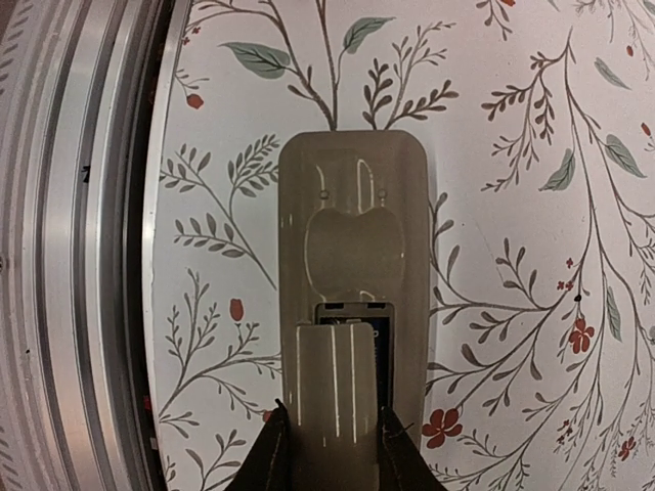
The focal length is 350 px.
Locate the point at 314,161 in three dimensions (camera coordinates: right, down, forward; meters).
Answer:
(-0.005, -0.025, 0.106)

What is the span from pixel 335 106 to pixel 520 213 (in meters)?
0.085

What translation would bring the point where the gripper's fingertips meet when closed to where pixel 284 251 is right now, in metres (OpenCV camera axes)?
(-0.015, -0.050, 0.014)

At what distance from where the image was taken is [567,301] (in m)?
0.123

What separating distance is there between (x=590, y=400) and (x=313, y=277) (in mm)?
144

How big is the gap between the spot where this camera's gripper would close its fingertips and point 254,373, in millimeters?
45

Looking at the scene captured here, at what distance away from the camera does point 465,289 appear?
4.93 inches

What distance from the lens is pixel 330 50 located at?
13.0cm

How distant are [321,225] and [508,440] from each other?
0.123m

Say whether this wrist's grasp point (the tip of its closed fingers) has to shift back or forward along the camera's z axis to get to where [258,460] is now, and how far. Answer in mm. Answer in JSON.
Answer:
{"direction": "back", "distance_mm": 29}

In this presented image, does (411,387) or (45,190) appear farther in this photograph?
(45,190)

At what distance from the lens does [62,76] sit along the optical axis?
0.443 feet

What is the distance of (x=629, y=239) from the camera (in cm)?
12.3

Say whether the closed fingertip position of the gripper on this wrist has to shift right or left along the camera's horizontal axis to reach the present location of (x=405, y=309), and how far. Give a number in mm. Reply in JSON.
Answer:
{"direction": "right", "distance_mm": 22}

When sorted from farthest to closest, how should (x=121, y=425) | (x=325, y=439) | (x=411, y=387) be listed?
(x=121, y=425) → (x=411, y=387) → (x=325, y=439)

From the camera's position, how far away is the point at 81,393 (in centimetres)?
12.9

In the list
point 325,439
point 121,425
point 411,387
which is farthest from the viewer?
point 121,425

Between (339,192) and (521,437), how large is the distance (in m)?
0.131

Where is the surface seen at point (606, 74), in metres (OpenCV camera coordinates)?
(0.143, -0.087, 0.126)

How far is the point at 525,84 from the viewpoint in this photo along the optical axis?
0.127 m

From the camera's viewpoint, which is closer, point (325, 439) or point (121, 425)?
point (325, 439)

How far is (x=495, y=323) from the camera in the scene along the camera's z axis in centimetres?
12.4

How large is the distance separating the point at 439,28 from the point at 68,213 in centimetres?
18.9

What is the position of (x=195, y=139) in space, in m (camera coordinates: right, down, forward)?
(-0.054, -0.042, 0.131)

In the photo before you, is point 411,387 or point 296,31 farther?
point 296,31

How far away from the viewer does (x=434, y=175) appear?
127 mm

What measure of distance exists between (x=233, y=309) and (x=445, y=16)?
0.155m
